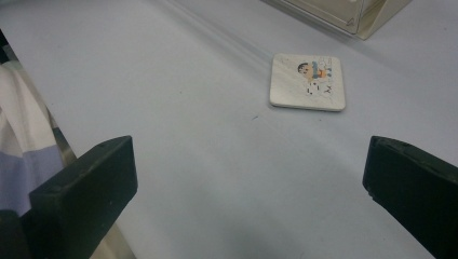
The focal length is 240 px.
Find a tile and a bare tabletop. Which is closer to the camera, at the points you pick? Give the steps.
Tile: at (307, 81), depth ≈ 19.3 cm
Bare tabletop: at (206, 162), depth ≈ 16.7 cm
Depths: 16.7 < 19.3
Closer to the camera: bare tabletop
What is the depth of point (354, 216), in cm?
14.2
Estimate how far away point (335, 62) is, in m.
0.204
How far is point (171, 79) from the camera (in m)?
0.211
